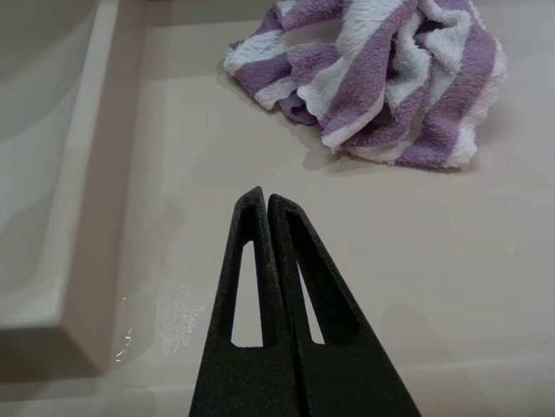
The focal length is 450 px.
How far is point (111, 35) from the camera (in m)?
0.292
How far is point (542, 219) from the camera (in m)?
0.242
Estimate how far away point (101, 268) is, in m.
0.228
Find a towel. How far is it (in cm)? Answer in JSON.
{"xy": [374, 82], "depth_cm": 23.9}
